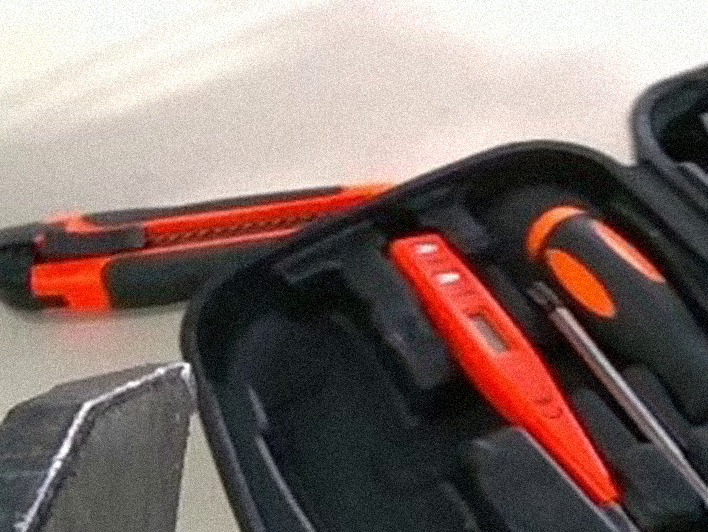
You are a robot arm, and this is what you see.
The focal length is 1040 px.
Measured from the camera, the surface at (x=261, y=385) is 0.273 m away.
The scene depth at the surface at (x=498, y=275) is 0.287 m.
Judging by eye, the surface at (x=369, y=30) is 0.405 m from the camera.
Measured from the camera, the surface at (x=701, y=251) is 0.265 m away.
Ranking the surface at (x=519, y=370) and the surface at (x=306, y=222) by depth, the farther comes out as the surface at (x=306, y=222).
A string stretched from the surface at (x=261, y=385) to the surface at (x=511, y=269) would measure 0.075 m.
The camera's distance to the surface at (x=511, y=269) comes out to 0.287 m.
